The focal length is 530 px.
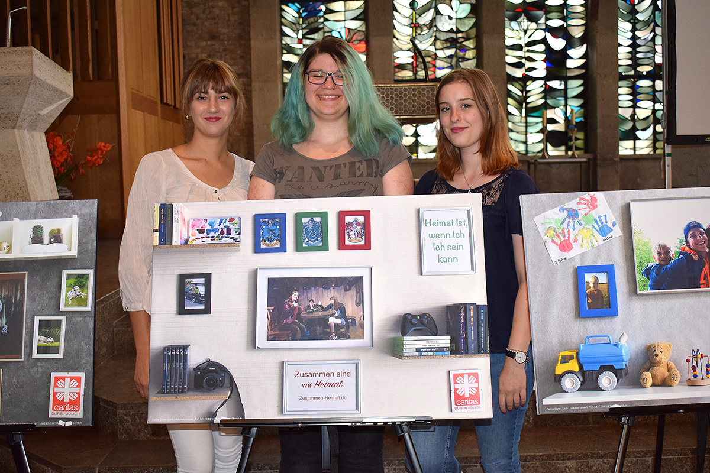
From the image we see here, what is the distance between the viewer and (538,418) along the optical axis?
2658mm

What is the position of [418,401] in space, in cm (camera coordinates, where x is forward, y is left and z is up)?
(140, -17, -43)

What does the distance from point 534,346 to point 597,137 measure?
7724 mm

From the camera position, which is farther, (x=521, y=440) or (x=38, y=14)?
(x=38, y=14)

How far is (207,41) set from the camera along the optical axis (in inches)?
324

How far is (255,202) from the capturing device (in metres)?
1.47

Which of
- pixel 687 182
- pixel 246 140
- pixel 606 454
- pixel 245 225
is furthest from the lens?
pixel 246 140

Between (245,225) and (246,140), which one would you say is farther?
(246,140)

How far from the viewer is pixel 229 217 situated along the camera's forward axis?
1455mm

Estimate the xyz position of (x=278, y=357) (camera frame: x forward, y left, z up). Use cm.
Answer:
(142, 20, -32)

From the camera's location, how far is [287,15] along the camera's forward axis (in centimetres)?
844

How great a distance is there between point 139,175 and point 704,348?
1.71 meters

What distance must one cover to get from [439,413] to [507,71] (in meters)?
8.07

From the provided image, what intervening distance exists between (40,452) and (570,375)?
7.69 ft

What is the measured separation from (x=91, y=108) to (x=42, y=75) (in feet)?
10.6

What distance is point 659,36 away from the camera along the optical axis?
8.25m

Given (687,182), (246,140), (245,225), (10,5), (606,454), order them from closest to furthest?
(245,225) → (606,454) → (687,182) → (10,5) → (246,140)

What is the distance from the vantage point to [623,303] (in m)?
1.46

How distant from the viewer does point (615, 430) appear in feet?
8.42

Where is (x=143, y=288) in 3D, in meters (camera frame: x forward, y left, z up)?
(1.61, 0.64, -0.16)

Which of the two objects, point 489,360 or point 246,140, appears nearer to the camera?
point 489,360

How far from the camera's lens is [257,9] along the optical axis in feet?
26.2

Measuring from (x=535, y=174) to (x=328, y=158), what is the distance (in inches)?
274
